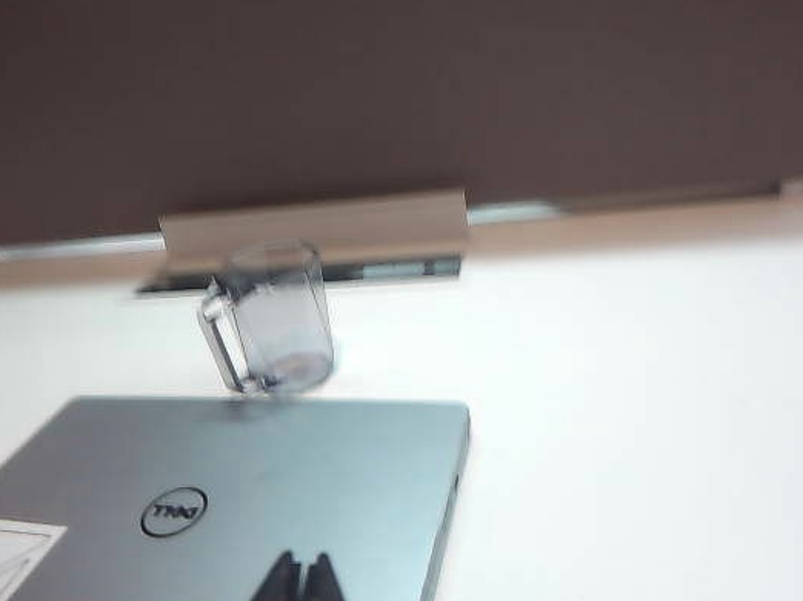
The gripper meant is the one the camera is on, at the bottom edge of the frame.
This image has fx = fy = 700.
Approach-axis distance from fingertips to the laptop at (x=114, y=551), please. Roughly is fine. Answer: Roughly 21 cm.
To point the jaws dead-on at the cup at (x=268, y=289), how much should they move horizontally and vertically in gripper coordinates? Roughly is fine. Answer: Move 7 cm left and 17 cm down.
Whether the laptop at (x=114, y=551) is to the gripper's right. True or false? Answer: False.
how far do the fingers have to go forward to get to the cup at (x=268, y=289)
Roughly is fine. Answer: Around 37 cm forward.
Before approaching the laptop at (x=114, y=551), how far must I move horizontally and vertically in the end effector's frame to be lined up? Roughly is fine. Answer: You'd move 14 cm left and 25 cm down.
